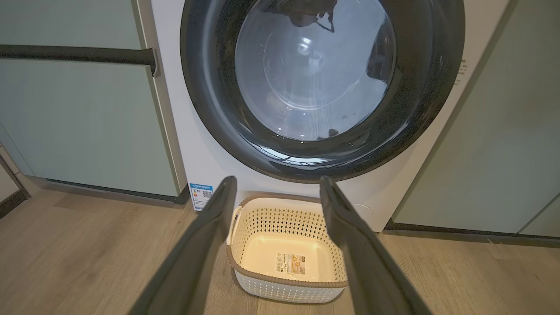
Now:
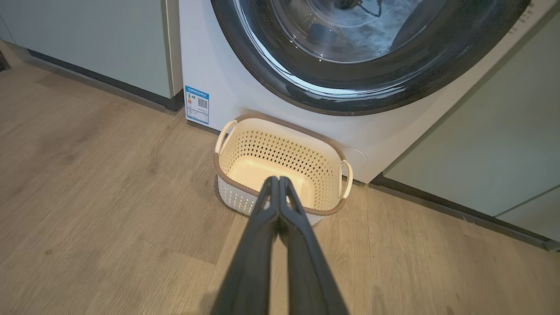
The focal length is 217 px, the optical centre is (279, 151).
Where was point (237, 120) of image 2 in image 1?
[241, 205]
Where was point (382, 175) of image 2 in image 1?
[392, 221]
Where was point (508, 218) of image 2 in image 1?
[532, 230]
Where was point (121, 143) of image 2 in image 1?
[138, 249]
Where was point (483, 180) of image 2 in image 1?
[490, 203]
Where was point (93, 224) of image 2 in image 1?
out of view
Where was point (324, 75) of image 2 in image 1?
[309, 151]
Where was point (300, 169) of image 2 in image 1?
[311, 234]
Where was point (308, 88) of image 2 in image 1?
[298, 164]
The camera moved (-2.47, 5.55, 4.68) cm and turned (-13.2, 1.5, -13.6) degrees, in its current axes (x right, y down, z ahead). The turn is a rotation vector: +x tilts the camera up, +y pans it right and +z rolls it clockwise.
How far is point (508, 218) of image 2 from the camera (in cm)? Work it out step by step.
Same point in image 1: (532, 230)
Lens distortion: too large to triangulate
Depth by eye ≈ 64.2 cm
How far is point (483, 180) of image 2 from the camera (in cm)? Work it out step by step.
Same point in image 1: (490, 203)
Lens distortion: too large to triangulate
Depth by eye ≈ 55.1 cm
